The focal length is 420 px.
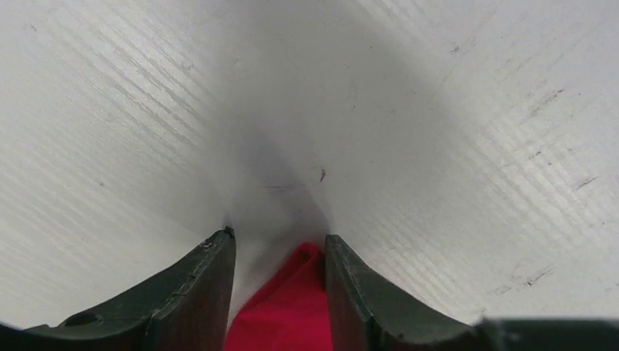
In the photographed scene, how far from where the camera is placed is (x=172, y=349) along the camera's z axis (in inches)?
2.90

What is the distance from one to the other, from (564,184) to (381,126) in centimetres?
6.7

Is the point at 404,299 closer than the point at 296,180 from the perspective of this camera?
Yes

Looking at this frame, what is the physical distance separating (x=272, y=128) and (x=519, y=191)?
0.280ft

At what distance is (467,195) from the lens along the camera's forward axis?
0.468 feet

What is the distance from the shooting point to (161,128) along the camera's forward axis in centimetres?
12.7

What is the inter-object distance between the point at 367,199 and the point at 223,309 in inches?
2.31

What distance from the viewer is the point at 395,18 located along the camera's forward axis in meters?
0.117

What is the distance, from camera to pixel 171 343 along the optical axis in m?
0.074

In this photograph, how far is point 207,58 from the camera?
0.119m

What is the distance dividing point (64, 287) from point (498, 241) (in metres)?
0.162

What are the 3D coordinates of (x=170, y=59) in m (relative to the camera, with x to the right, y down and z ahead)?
(-0.039, -0.033, 0.119)

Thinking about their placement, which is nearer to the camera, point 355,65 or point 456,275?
point 355,65

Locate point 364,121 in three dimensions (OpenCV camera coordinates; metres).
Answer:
(0.017, -0.016, 0.130)

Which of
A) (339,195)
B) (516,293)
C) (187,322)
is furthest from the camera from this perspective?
(516,293)

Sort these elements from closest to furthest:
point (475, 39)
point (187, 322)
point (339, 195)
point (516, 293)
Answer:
1. point (187, 322)
2. point (475, 39)
3. point (339, 195)
4. point (516, 293)

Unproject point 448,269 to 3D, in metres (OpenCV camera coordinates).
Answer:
(0.052, 0.035, 0.157)

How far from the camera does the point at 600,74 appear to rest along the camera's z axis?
12.6 centimetres

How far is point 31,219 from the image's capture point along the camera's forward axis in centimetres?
14.0

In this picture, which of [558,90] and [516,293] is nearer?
[558,90]

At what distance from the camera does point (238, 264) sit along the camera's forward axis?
5.97 inches

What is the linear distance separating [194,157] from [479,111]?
8.9 cm

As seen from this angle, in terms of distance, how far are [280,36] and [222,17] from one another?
16 millimetres
